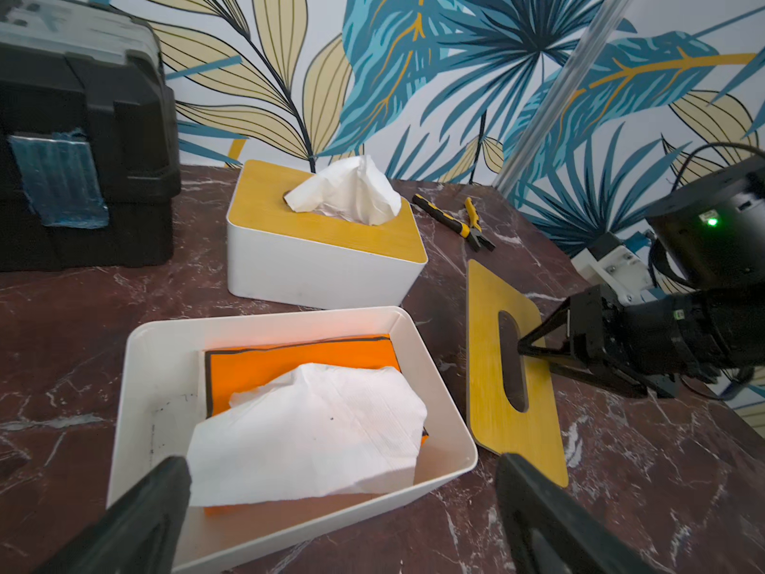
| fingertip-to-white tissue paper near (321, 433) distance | 4.6 in. |
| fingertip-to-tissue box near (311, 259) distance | 9.7 in. |
